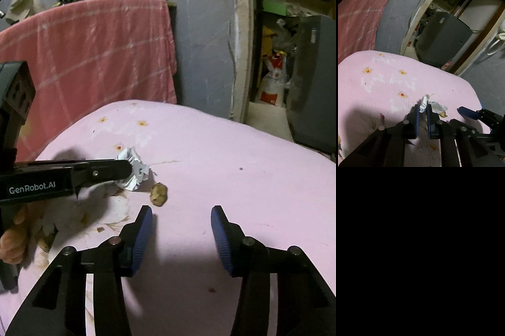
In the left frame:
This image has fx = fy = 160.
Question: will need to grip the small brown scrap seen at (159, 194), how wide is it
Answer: About 1.5 centimeters

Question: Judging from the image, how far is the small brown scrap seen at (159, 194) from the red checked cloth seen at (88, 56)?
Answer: About 30.4 centimeters

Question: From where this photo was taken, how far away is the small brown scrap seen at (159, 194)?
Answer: About 14.4 centimeters

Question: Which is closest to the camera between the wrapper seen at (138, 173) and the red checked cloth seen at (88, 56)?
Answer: The wrapper

